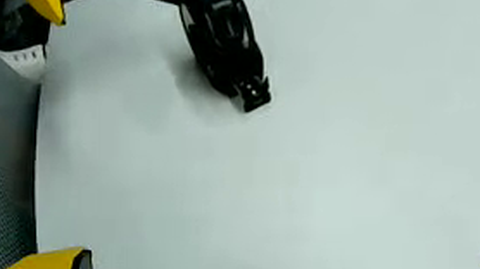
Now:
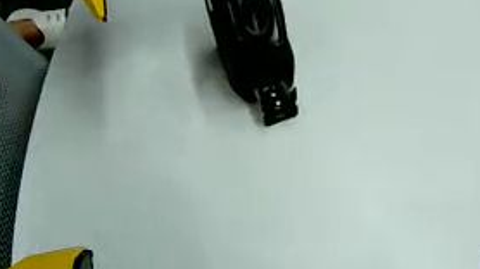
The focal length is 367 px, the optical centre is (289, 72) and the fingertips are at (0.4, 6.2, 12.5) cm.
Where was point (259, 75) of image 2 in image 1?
[235, 72]
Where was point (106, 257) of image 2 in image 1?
[106, 260]
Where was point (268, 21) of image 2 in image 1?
[240, 27]
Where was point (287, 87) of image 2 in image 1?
[260, 79]
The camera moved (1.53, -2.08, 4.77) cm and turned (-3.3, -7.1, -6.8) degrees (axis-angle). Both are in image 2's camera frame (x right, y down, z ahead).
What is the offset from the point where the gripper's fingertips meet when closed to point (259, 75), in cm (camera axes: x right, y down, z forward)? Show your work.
Match in image 1: (235, 72)
Lens distortion: small
Without the rotation = (235, 72) rotated by (3.3, 7.1, 6.8) degrees = (282, 47)
Parallax in y = 47 - 75 = -28 px
Pixels from centre = 47 - 72 = -25 px
Depth = (focal length * move down - pixels from centre * move ahead) / parallax = (367 * (-2.08) - (-25) * 4.77) / (-28) = (-763.36 - (-119.25)) / (-28) = -644.11 / (-28) = 23.0 cm
Right of the camera = (x - centre x) * depth / focal length = (259 - 289) * 23.0 / 367 = -1.9 cm
Down from the camera = (y - centre y) * depth / focal length = (75 - 72) * 23.0 / 367 = 0.2 cm
Offset = (right, down, depth) - fingertips = (-1.9, 0.2, 23.0) - (0.4, 6.2, 12.5) = (-2.3, -6.0, 10.5) cm
Is that point where the fingertips would close? no
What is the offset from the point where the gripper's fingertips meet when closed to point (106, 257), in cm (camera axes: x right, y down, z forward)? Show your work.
Match in image 1: (106, 260)
Lens distortion: too large to triangulate
Depth ≈ 16.6 cm
Right of the camera ≈ -10.2 cm
Down from the camera ≈ 10.3 cm
Offset = (right, down, depth) - fingertips = (-10.2, 10.3, 16.6) - (0.4, 6.2, 12.5) = (-10.6, 4.1, 4.1) cm
Is that point where the fingertips would close? no
